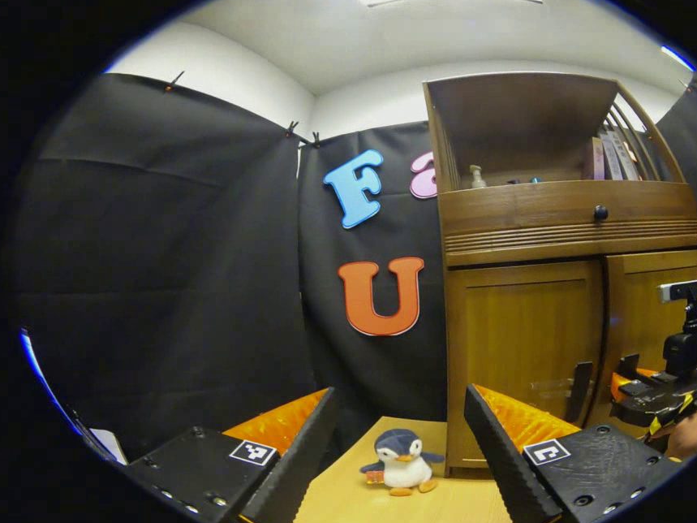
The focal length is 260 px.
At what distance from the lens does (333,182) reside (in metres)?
0.999

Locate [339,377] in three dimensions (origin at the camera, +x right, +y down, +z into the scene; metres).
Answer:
(-0.055, 0.497, 0.908)

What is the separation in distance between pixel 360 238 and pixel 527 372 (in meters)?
0.725

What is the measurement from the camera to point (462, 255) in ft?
1.232

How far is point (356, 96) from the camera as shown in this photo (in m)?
1.685

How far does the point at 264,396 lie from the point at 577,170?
130.8cm

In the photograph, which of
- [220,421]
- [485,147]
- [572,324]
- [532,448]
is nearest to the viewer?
[532,448]

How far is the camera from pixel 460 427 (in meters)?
0.357

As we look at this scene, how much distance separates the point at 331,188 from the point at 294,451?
102.2 centimetres

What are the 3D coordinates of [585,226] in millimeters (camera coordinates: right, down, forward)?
(355, -69, 271)

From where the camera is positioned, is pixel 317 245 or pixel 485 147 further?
pixel 317 245

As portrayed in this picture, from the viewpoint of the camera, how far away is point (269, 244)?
33.28 inches

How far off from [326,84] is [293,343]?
2.296m

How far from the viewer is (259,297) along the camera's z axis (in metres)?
0.773

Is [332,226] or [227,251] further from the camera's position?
[332,226]

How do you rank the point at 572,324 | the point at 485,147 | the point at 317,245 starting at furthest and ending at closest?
the point at 317,245 → the point at 485,147 → the point at 572,324

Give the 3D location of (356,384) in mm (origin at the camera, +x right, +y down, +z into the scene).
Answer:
(9, 528, 892)

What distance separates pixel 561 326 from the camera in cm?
28.5

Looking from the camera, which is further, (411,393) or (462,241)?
(411,393)

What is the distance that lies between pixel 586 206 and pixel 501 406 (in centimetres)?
39.1

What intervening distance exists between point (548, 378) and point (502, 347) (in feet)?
0.362

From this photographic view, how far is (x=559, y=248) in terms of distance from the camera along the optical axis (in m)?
0.292

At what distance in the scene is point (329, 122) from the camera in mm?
1753
